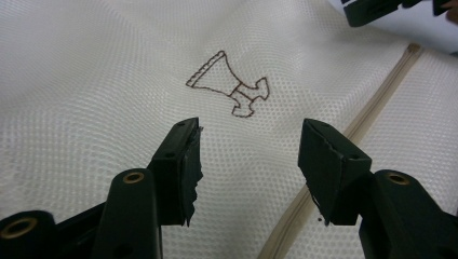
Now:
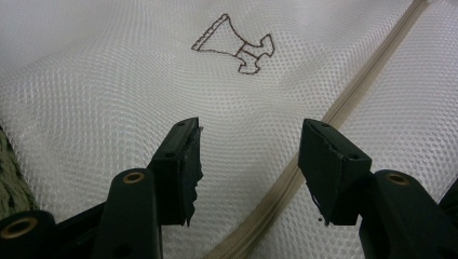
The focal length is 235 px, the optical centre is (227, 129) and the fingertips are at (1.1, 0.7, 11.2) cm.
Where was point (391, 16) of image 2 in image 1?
[383, 68]
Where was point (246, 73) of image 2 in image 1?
[240, 116]
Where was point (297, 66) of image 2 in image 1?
[291, 113]
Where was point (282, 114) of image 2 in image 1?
[274, 165]
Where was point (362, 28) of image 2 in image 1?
[355, 79]
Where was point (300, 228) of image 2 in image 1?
out of view
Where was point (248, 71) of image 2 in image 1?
[242, 114]
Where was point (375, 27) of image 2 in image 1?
[367, 78]
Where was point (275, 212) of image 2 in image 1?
out of view
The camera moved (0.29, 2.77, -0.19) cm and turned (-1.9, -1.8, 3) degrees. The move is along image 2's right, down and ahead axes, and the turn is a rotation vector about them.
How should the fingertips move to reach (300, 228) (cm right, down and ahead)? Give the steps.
Same point in image 1: out of view, so can't triangulate
Depth by eye ≈ 14.0 cm
Right of the camera = (x − centre x) × depth ÷ focal length = (300 − 227) × 14.0 ÷ 235 = 4.3 cm
Down from the camera = (y − centre y) × depth ÷ focal length = (228 − 129) × 14.0 ÷ 235 = 5.9 cm
From the fingertips = (right, down, depth) − fingertips = (4.3, 5.9, 14.0) − (1.1, 0.7, 11.2) = (3.2, 5.2, 2.8) cm
If I closed now, would that point be between the fingertips? no
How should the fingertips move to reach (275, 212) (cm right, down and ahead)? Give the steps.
Same point in image 1: out of view, so can't triangulate
Depth by eye ≈ 14.6 cm
Right of the camera = (x − centre x) × depth ÷ focal length = (275 − 227) × 14.6 ÷ 235 = 3.0 cm
Down from the camera = (y − centre y) × depth ÷ focal length = (212 − 129) × 14.6 ÷ 235 = 5.2 cm
From the fingertips = (right, down, depth) − fingertips = (3.0, 5.2, 14.6) − (1.1, 0.7, 11.2) = (1.9, 4.5, 3.4) cm
If I closed now, would that point be between the fingertips? no
